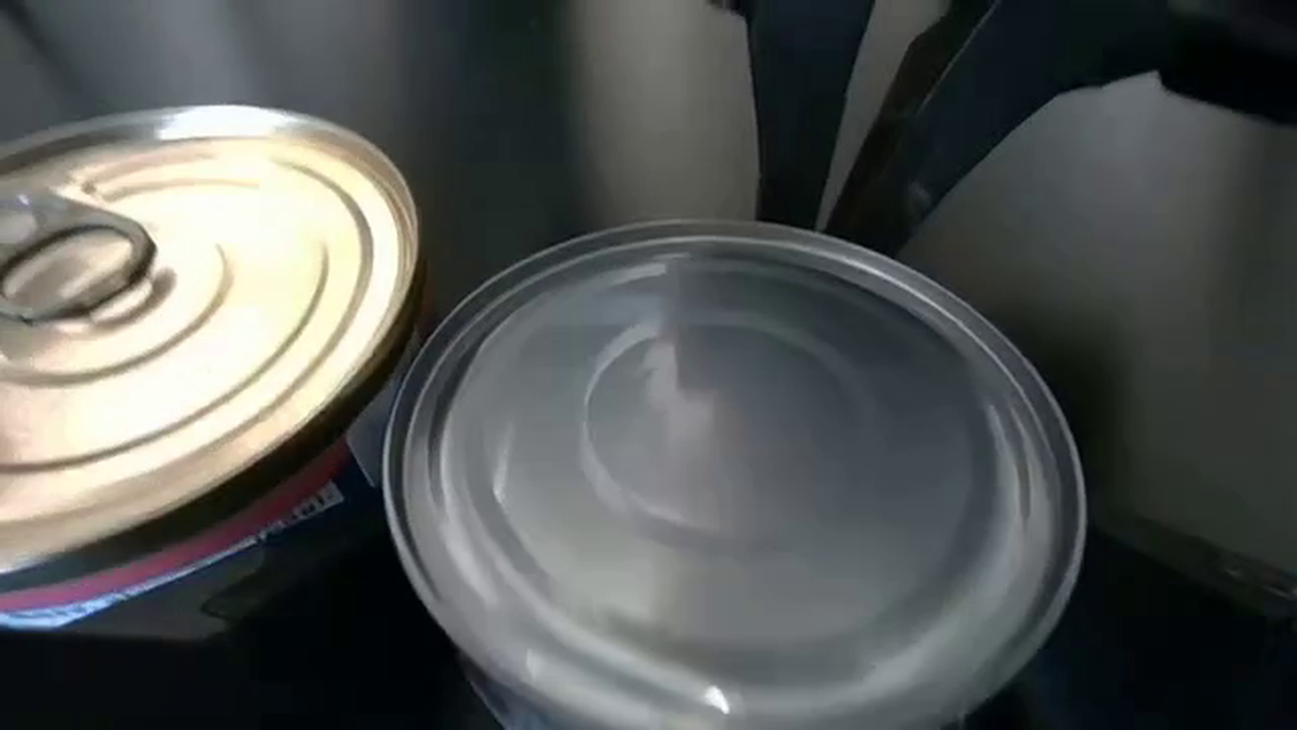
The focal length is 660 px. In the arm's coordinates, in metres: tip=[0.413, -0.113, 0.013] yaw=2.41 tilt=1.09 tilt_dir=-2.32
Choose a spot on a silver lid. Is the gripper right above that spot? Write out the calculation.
Silver lid: at (736, 507)
Going straight down, the gripper lands at: (715, 486)
Error right in the image ≈ -0.001 m
Error up in the image ≈ -0.016 m
Image right, in the arm's axes = (cos(yaw), sin(yaw)) = (cos(2.41), sin(2.41)) = (-0.744, 0.668)
Image up, in the arm's axes = (-sin(yaw), cos(yaw)) = (-0.668, -0.744)
Move = error right * image right + error up * image up = -0.001 * (-0.744, 0.668) + (-0.016) * (-0.668, -0.744) = (0.011, 0.011) m
Goal = tip + move = (0.413, -0.113) + (0.011, 0.011) = (0.424, -0.102) m
Distance to move = sqrt(0.011^2 + 0.011^2) = 0.016 m
Lined up (within 0.02 m)? 0.016 < 0.02, so yes
